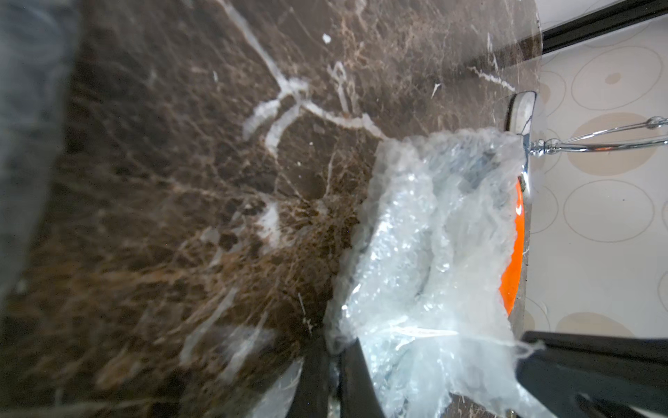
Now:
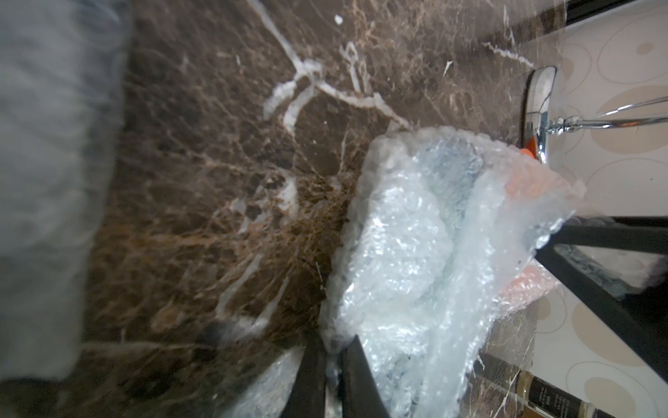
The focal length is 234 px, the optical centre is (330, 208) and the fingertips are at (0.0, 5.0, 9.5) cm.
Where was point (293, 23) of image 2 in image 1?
[278, 40]
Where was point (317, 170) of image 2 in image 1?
[301, 194]
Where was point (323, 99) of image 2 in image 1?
[308, 119]
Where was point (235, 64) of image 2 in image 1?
[212, 80]
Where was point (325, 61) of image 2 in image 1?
[312, 80]
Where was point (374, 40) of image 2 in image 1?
[363, 61]
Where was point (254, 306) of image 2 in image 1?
[227, 347]
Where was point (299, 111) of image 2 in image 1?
[282, 132]
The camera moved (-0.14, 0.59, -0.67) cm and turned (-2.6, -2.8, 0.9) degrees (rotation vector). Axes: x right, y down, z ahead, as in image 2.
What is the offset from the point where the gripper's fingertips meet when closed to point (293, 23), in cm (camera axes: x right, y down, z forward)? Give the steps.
Match in image 1: (278, 40)
Lens distortion: small
Corrected for the turn = (278, 40) rotated by (2.6, 2.8, -0.9) degrees = (286, 26)
Parallax in x = 286 - 293 = -7 px, too small to triangulate
Depth by eye: about 9.0 cm
Right of the camera: about -1.4 cm
Down from the camera: about -6.7 cm
From the fingertips = (right, down, depth) - fingertips = (-1.4, -6.7, 9.0) - (0.0, 5.0, 9.5) = (-1.4, -11.7, -0.5) cm
Would closing now pinch that exact spot? no
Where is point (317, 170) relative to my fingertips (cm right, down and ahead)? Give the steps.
Match in image 1: (301, 194)
Lens distortion: small, but non-square pixels can throw off triangulation
Depth by eye: about 10.1 cm
Right of the camera = (x - centre x) * depth / focal length = (317 - 330) * 10.1 / 234 = -0.6 cm
Down from the camera = (y - centre y) * depth / focal length = (170 - 208) * 10.1 / 234 = -1.6 cm
From the fingertips = (right, down, depth) - fingertips = (-0.6, -1.6, 10.1) - (0.0, 5.0, 9.5) = (-0.6, -6.6, 0.6) cm
Would closing now pinch that exact spot? no
